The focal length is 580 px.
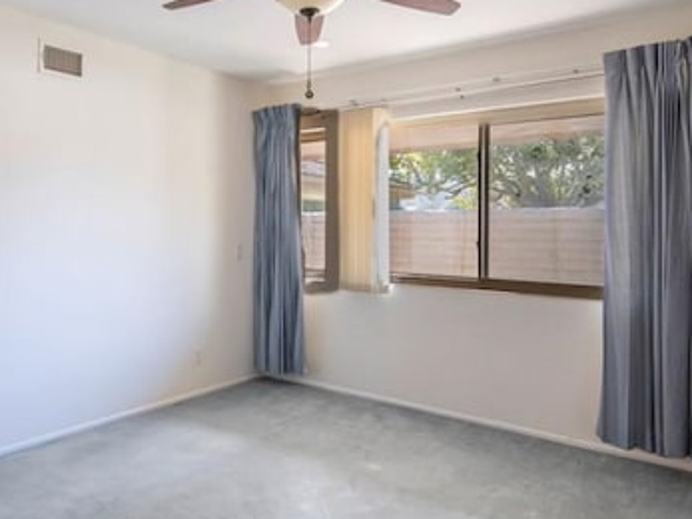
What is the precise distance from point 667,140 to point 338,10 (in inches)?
75.2

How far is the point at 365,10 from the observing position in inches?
127

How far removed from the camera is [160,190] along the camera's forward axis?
4143 millimetres

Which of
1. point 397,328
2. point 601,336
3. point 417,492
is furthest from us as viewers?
point 397,328

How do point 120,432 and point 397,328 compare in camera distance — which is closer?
point 120,432

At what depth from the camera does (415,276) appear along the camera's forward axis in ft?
14.4

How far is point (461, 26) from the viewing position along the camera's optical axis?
3.55 m

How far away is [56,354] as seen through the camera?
3.50 metres

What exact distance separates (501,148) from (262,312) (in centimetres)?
229

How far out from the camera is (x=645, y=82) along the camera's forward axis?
3.34 meters

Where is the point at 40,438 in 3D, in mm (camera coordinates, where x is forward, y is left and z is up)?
(3429, 1855, -1077)

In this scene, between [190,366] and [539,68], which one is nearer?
[539,68]

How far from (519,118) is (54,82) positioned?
299 centimetres

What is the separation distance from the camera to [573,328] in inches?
148

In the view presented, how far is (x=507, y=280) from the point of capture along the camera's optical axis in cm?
403

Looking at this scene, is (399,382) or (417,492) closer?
(417,492)

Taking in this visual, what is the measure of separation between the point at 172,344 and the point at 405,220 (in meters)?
1.99

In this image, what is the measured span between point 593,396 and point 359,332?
165cm

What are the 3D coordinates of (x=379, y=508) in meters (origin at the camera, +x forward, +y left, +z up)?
(2.86, -0.14, -1.16)

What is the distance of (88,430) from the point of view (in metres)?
3.66

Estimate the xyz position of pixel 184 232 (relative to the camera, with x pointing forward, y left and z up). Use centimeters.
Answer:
(436, 125, 21)

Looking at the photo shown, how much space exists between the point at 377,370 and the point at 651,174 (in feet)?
7.45

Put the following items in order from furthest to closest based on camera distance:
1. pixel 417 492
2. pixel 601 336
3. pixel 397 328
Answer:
pixel 397 328, pixel 601 336, pixel 417 492
